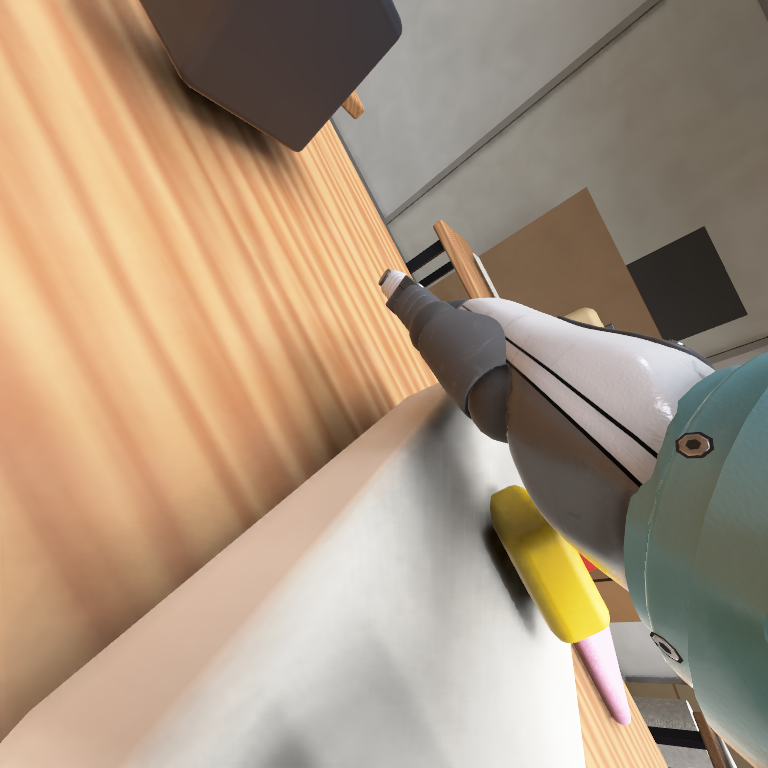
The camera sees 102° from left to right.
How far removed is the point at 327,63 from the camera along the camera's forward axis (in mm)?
232

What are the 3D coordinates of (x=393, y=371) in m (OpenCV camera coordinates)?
(0.010, -0.013, 0.324)

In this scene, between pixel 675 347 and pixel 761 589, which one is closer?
pixel 761 589

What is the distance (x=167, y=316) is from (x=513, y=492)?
0.18 m

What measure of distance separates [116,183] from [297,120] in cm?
17.3

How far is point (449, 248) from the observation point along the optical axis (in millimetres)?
1389

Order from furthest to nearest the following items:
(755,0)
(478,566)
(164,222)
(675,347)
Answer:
(755,0) → (164,222) → (478,566) → (675,347)

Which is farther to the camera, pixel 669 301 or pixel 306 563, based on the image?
pixel 669 301

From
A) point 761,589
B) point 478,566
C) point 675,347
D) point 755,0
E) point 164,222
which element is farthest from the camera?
point 755,0

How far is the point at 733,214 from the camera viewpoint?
2406 millimetres

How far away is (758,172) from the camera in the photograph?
230.3 centimetres

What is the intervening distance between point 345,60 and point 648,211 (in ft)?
11.37

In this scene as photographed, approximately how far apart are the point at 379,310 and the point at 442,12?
13.816 feet

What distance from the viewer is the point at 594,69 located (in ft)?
8.27

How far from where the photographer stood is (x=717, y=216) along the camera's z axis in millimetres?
2444

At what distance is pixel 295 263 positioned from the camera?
26.0cm

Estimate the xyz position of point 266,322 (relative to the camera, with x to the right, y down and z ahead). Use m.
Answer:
(-0.077, -0.040, 0.204)

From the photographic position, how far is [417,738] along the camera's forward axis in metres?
0.06

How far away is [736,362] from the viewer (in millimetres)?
2645

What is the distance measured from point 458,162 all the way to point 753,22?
80.86 inches

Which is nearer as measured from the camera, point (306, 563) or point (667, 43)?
point (306, 563)

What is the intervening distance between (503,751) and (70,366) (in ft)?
0.59

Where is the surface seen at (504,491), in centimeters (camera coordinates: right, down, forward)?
(5.6, 5.0, 14.3)
